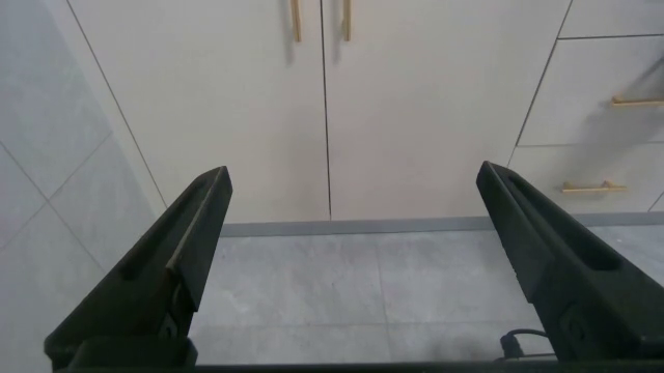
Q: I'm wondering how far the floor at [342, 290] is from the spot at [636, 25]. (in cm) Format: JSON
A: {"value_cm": 80.8}
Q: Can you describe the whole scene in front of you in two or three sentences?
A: I'm facing a row of white cabinet doors and drawers with gold-coloured handles, above a floor of grey tiles. My two dark gripper fingers reach in from the lower left and lower right. A short piece of black cable is visible near the bottom right.
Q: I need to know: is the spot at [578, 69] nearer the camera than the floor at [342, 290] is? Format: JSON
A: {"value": true}
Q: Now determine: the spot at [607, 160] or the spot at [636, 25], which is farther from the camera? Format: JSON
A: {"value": "spot at [607, 160]"}
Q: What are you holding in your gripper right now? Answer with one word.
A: Nothing
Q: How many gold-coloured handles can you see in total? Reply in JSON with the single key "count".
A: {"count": 4}
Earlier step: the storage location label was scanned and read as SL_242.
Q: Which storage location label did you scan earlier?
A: The storage location label I scanned was SL_242.
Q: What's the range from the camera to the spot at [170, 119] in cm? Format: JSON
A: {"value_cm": 69.4}
